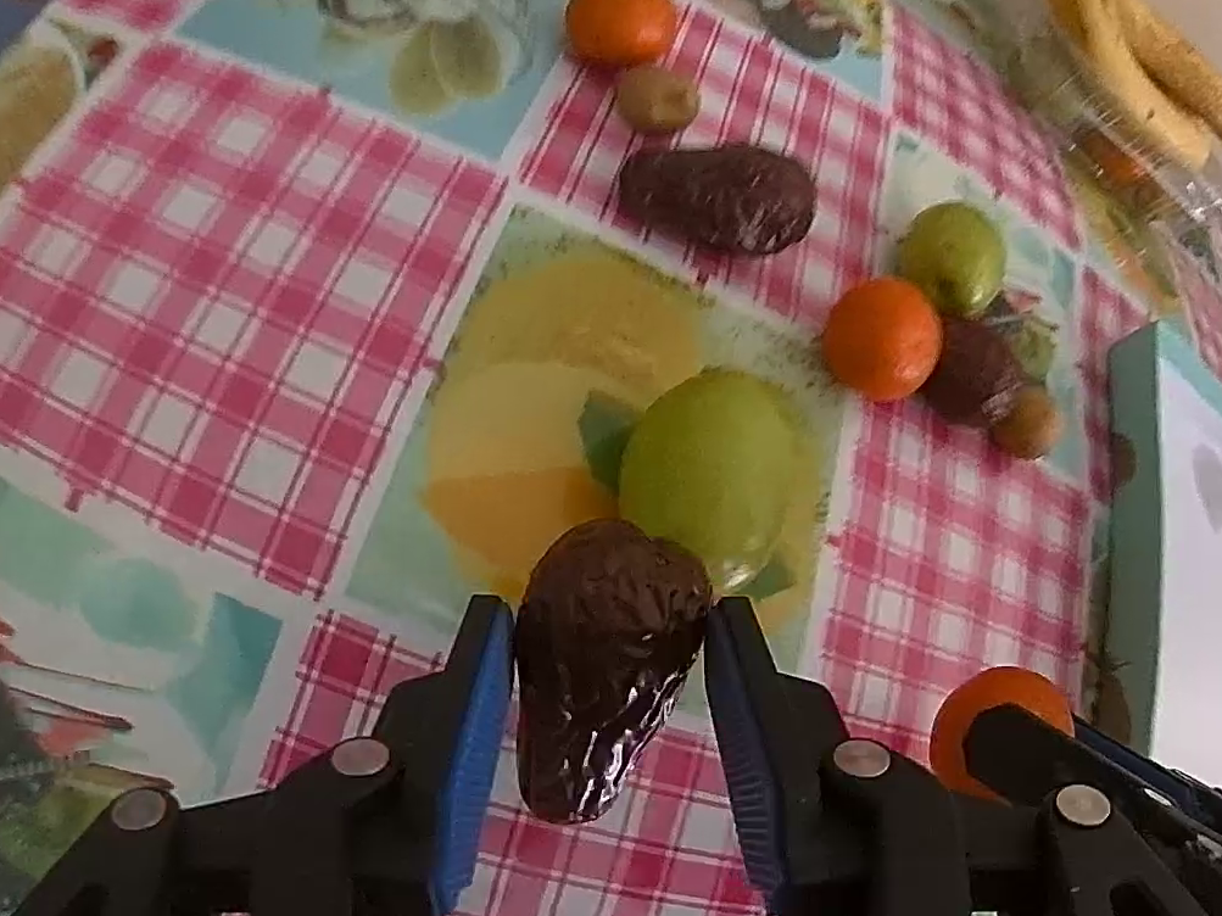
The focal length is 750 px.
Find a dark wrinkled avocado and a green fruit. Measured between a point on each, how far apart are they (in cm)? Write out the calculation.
Dark wrinkled avocado: pixel (611, 619), depth ≈ 11.5 cm
Green fruit: pixel (712, 454), depth ≈ 15.8 cm
Difference across the image ≈ 3.3 cm
Depth difference = 15.8 − 11.5 = 4.3 cm
Straight-line distance = √(difference across the image² + depth difference²) = √(3.3² + 4.3²) = 5.4 cm
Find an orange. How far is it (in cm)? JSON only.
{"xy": [881, 334], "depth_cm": 20.1}
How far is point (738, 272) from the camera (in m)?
0.22
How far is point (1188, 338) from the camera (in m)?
0.33
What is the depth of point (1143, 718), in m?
0.19
